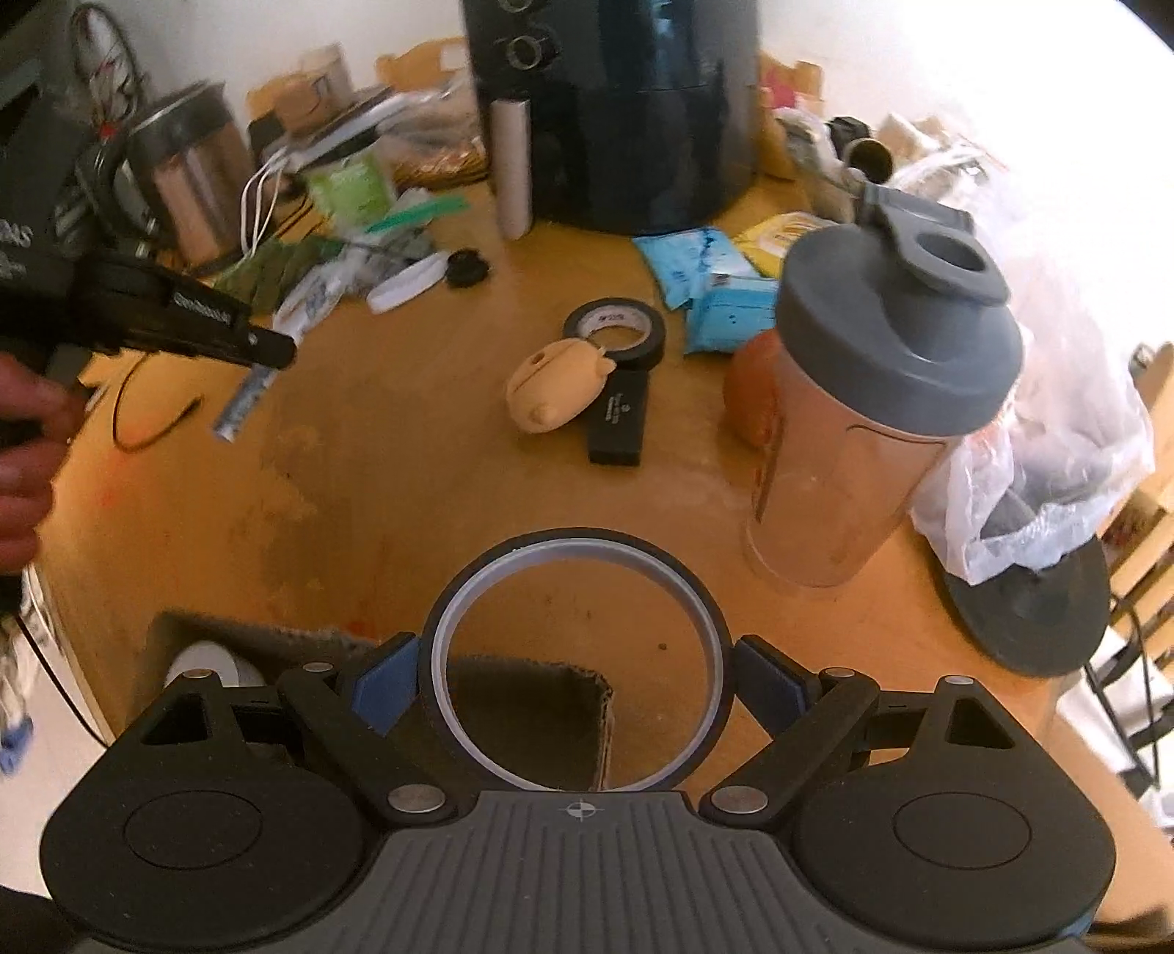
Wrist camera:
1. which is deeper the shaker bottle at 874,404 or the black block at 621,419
The black block.
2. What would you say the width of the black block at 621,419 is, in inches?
1.4 in.
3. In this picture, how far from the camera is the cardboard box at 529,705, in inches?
9.6 in.
